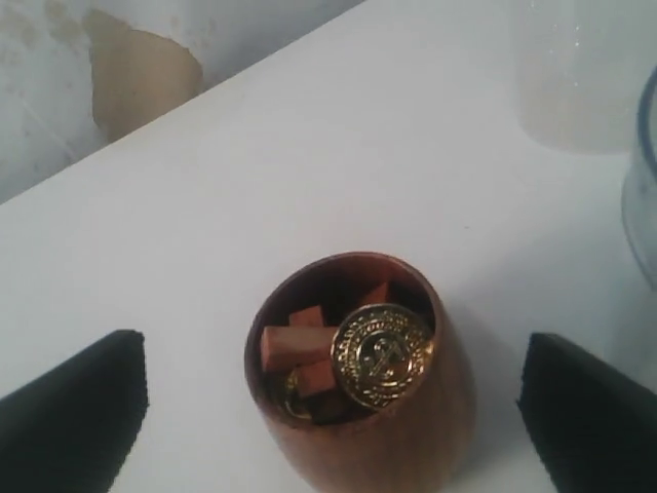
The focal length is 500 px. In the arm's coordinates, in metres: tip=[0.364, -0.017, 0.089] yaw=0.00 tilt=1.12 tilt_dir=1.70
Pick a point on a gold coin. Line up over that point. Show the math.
Gold coin: pixel (382, 354)
Where the gripper would land: (361, 406)
Offset right in the image ≈ 0.006 m
Offset up in the image ≈ 0.018 m
Image right, in the arm's axes = (cos(yaw), sin(yaw)) = (cos(0.00), sin(0.00)) = (1.000, 0.000)
Image up, in the arm's axes = (-sin(yaw), cos(yaw)) = (0.000, 1.000)
Move = offset right · image right + offset up · image up = 0.006 · (1.000, 0.000) + 0.018 · (0.000, 1.000) = (0.006, 0.018) m
Target = tip + move = (0.364, -0.017) + (0.006, 0.018) = (0.370, 0.001) m
Length of the move = √(0.006² + 0.018²) = 0.019 m
Lined up before the move (within 0.02 m)? 0.019 < 0.02, so yes
